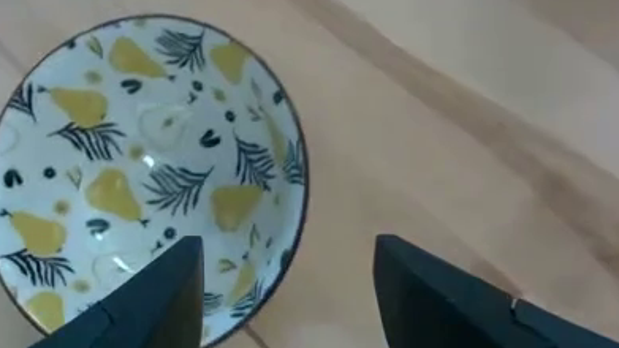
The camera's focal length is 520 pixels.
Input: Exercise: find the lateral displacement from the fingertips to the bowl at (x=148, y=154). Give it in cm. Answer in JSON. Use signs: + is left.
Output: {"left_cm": 5.6}
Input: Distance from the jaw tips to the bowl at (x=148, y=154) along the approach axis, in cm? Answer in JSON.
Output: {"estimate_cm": 11.7}
